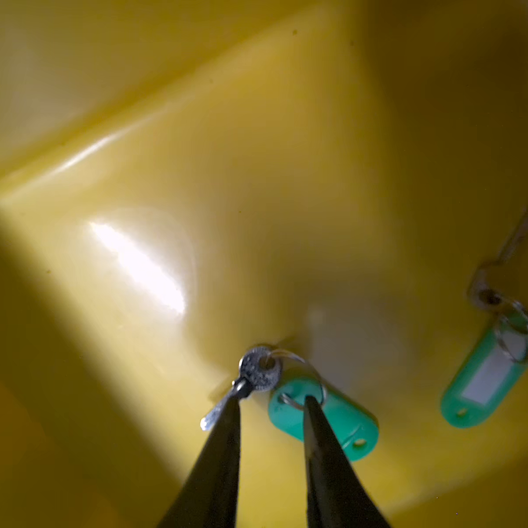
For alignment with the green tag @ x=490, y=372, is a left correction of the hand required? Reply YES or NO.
NO
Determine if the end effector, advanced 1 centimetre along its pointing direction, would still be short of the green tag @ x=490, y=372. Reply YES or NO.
YES
